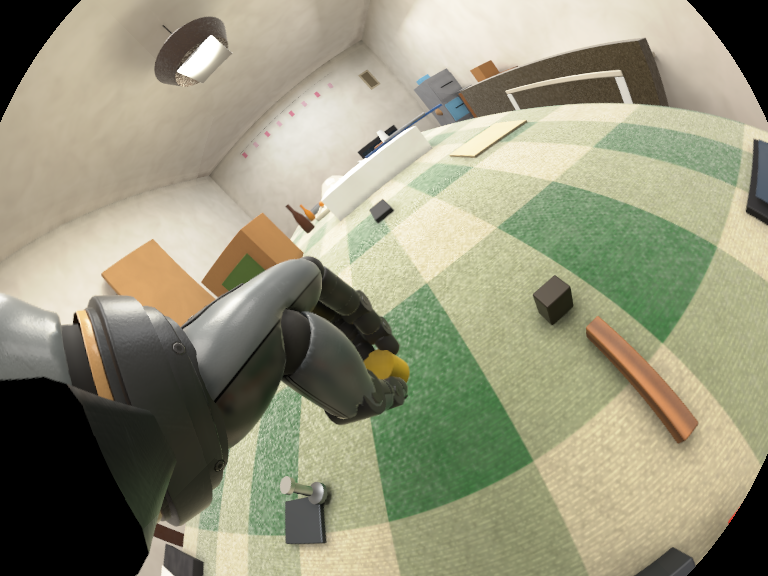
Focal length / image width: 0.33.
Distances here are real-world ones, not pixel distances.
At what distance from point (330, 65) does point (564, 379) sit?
6001 millimetres

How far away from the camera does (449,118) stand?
3.108 metres

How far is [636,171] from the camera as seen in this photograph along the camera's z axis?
22.3 cm

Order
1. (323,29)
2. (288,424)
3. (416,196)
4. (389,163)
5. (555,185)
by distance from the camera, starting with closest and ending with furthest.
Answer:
(555,185) → (288,424) → (416,196) → (389,163) → (323,29)

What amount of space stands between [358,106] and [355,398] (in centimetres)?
567.7

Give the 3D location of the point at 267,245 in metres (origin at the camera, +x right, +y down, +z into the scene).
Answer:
(-0.524, -0.191, 1.041)

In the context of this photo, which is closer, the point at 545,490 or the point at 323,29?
the point at 545,490

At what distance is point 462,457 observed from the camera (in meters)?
0.190

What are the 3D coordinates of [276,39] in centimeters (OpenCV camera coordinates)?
(-138.8, -320.8, 189.3)

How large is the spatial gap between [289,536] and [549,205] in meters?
0.620

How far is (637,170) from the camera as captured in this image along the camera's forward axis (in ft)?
0.729

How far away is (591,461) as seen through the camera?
11.2 cm

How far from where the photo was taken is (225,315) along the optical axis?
0.209 feet

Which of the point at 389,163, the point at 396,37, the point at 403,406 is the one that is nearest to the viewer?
the point at 403,406

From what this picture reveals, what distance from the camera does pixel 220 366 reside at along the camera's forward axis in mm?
51

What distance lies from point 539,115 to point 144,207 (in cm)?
424.5

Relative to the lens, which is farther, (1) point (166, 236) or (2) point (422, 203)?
(1) point (166, 236)

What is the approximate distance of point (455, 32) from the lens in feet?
5.889

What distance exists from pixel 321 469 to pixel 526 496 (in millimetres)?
261

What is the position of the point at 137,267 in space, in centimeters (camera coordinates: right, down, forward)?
(-255.3, -21.2, 171.3)

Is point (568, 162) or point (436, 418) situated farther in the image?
point (568, 162)

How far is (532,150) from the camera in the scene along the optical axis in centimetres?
47.9

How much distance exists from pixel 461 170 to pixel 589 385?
0.679m
